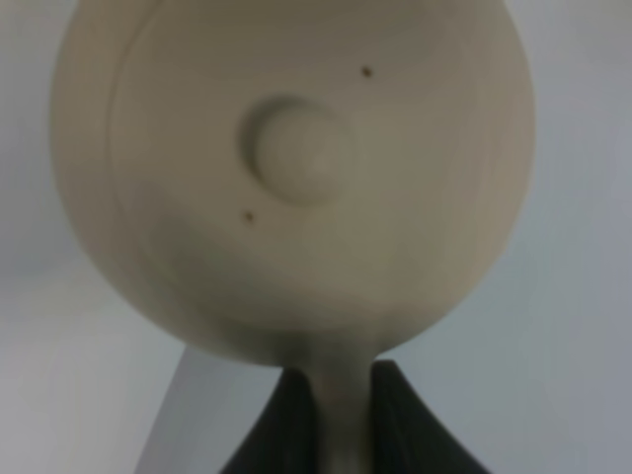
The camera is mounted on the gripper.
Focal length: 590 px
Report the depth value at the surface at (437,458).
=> Maybe 0.081 m.
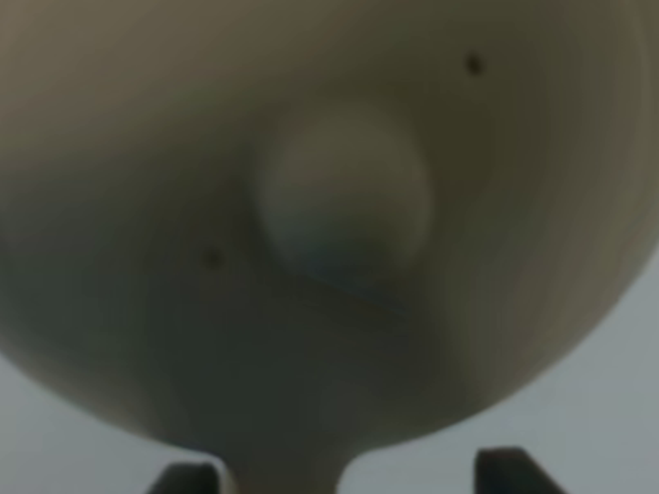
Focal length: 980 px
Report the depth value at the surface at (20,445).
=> Maybe 0.185 m.
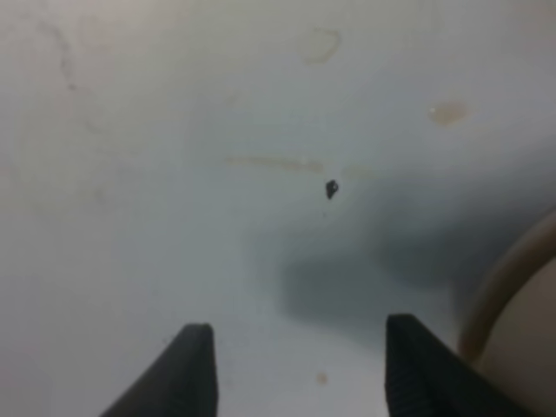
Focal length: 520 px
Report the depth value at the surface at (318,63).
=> Maybe 0.119 m.
